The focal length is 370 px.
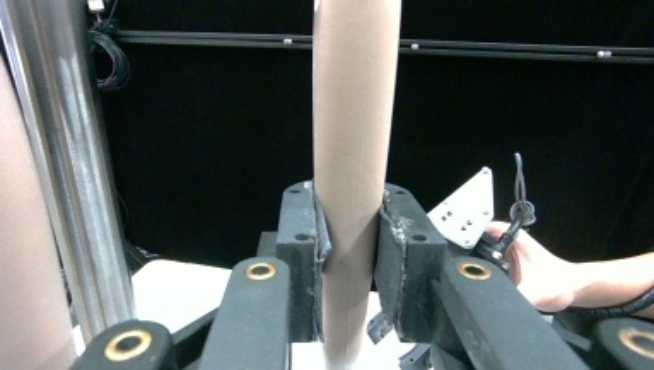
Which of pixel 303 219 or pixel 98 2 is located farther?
pixel 98 2

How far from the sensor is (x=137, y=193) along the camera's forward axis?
4.562 feet

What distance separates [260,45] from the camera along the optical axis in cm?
112.1

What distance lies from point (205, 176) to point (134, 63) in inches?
17.35

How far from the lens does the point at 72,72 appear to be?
9.6cm

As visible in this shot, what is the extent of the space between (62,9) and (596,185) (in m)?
1.41

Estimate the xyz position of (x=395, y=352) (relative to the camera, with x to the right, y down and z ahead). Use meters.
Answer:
(0.089, 0.219, 0.486)

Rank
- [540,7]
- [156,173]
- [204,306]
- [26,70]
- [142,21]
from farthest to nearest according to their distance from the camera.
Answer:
[156,173]
[142,21]
[540,7]
[204,306]
[26,70]

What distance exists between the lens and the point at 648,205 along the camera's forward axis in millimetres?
1177

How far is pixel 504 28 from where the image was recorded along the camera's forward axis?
1040mm

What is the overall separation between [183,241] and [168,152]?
364 mm

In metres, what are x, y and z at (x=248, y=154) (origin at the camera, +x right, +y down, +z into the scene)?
(-0.272, -0.106, 1.272)

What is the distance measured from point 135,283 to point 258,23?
853 mm

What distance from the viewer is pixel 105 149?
10.8 cm

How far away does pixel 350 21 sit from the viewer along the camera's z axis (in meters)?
0.07

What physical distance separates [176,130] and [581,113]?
127.6 cm

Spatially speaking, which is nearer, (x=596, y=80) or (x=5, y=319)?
(x=5, y=319)

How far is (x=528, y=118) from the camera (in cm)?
111.7

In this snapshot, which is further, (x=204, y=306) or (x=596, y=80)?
(x=596, y=80)

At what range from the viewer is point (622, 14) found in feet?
3.29

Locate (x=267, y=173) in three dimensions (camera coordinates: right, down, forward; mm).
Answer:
(-209, -41, 1290)

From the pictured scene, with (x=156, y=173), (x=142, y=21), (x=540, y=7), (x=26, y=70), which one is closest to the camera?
(x=26, y=70)

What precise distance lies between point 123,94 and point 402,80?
933 mm
